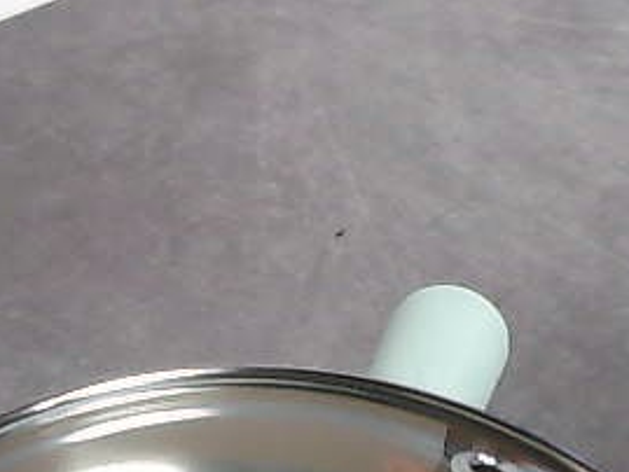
Distance of the point at column 12, row 108 from the lens? A rough figure will do. Tell me briefly.
Answer: 58 cm.
Give the depth of the point at column 153, row 419 relative to the camera. A rough figure will do. Tell me briefly.
Answer: Approximately 17 cm.
How much extra depth does the point at column 370, row 139 have over the point at column 31, row 295? A rough figure will do. Tell me briefly.
Answer: The point at column 370, row 139 is farther by 13 cm.
Which has the lower depth value, the point at column 543, row 1 or the point at column 57, row 349? Tell me briefly.
Answer: The point at column 57, row 349, it seems.
The point at column 101, row 454 — depth? A rough figure will do. Tell me briefly.
Answer: About 17 cm.
how far between the point at column 12, row 108 and the point at column 101, row 454
A rough figure will do. Tell me briefly.
Answer: 44 cm or so.
